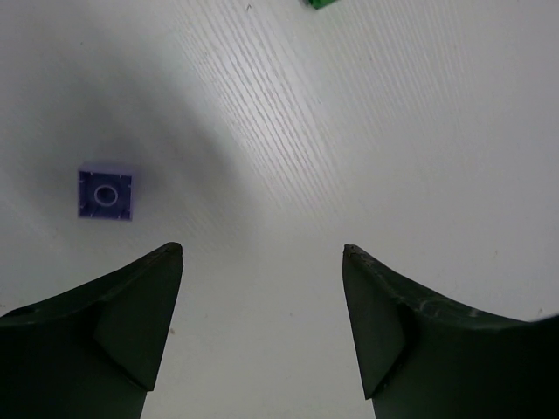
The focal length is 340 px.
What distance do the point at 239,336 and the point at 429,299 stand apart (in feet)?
0.789

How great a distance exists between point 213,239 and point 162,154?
0.073 meters

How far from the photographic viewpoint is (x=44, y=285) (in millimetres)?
241

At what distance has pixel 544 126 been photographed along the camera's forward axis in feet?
0.979

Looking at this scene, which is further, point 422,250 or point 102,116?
point 422,250

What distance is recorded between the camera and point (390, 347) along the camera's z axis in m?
0.087

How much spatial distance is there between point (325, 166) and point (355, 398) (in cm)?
25.7

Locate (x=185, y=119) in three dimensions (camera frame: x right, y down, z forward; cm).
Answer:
(-5.7, -6.2, 22.5)

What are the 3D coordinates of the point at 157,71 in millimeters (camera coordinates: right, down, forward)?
(-71, -88, 211)

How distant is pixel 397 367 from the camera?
82mm

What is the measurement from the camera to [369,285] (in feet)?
0.347

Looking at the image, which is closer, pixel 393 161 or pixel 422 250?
pixel 393 161

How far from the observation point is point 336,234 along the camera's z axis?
286 millimetres

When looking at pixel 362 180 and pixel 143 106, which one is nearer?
pixel 143 106

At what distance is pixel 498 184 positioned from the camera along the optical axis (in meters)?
0.309

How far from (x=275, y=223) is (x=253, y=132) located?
7.2 centimetres

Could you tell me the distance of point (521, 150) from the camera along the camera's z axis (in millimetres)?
302

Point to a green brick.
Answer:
(318, 4)
